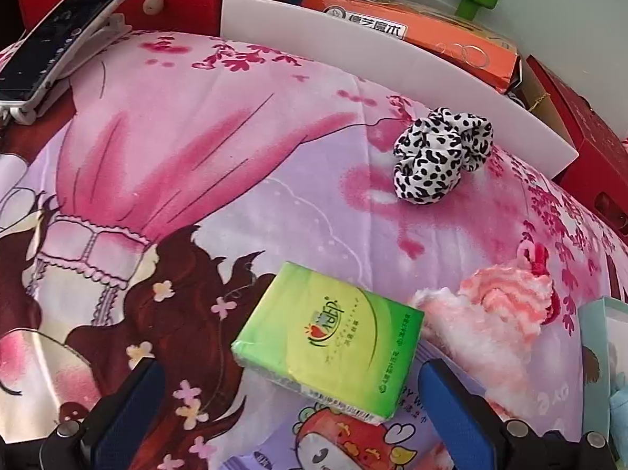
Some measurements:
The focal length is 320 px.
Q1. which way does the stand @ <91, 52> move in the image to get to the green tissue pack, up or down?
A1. down

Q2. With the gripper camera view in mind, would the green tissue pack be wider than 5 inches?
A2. no

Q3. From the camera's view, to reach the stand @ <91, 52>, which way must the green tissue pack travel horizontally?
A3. left

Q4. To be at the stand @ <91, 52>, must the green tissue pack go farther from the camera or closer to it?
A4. farther

